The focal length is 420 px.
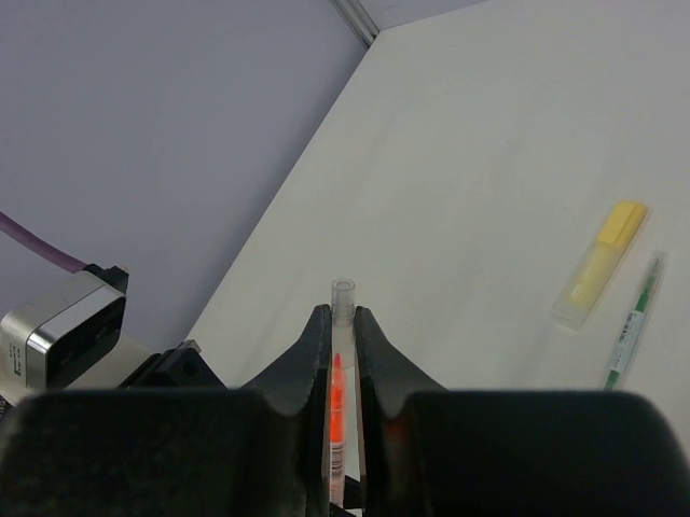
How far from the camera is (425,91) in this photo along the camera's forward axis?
0.626 meters

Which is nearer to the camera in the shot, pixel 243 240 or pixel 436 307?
pixel 436 307

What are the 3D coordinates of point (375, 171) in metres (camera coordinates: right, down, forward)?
(0.038, -0.130, 0.604)

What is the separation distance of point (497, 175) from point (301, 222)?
31.1 centimetres

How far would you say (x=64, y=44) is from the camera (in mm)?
547

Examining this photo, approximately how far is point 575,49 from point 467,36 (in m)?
0.194

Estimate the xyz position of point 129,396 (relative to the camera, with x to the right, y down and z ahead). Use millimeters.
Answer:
(-18, 11, 35)

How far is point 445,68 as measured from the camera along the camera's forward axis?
622mm

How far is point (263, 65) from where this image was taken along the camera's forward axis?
2.373ft

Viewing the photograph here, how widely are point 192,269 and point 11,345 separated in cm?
57.7

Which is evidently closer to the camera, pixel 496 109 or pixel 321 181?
pixel 496 109

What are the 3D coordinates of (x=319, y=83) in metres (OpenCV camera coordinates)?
(-0.057, -0.342, 0.801)

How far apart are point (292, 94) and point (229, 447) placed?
809mm

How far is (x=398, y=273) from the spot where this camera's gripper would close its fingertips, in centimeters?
33.7

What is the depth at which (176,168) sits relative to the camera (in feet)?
2.204

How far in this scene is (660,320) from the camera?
0.300 meters

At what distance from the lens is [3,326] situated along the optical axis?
0.535 feet

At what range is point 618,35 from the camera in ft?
1.484

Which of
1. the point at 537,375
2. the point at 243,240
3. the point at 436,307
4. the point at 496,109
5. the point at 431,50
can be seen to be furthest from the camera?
the point at 243,240

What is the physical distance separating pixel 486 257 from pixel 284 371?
0.361m

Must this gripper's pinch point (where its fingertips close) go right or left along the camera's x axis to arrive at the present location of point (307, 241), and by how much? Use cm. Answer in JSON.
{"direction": "left", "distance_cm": 5.9}

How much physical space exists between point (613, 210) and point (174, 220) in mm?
610

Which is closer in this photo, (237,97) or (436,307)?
(436,307)

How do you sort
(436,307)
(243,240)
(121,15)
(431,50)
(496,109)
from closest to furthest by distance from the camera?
(436,307)
(496,109)
(121,15)
(431,50)
(243,240)

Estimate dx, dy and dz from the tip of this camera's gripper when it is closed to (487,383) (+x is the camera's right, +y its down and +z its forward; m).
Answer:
(0.119, 0.083, 0.206)

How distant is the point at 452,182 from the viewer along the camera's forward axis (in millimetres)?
498

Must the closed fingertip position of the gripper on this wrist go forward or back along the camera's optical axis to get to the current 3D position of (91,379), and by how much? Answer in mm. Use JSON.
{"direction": "forward", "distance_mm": 51}
